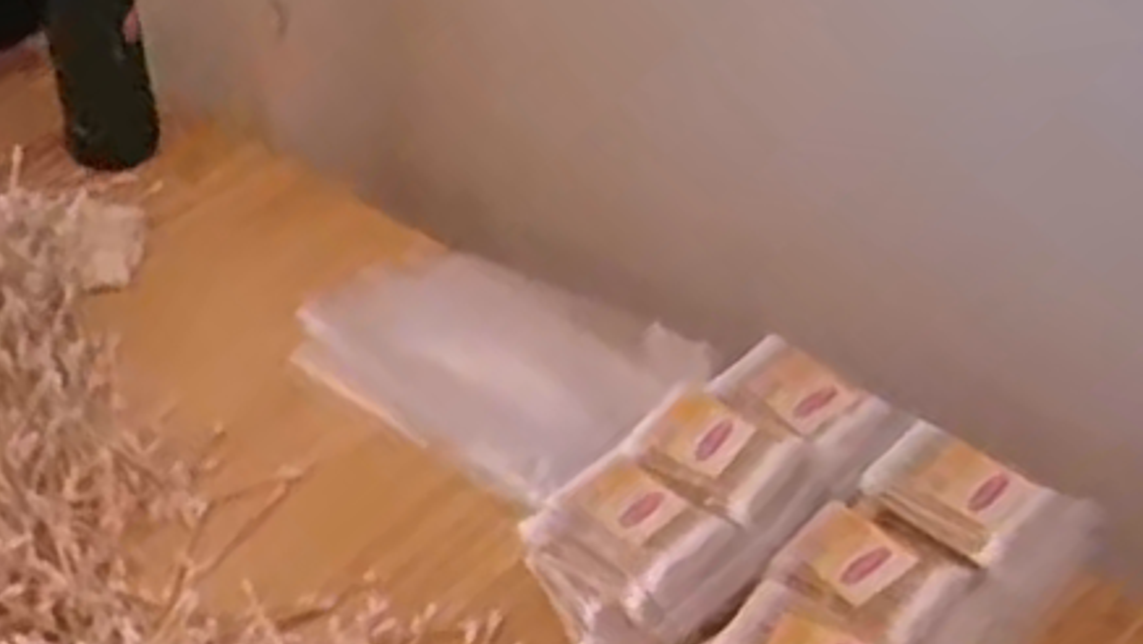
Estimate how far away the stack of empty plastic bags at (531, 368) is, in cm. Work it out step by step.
Endpoints: (299, 322), (713, 368)
Actual span ≈ 21.4 cm
Span in the image = sqrt((713 - 299)^2 + (368 - 322)^2) = 417 px
Focal length ≈ 1550 px
Depth = focal length * actual span / span in the image = 1550 * 21.4 / 417 = 79.5 cm
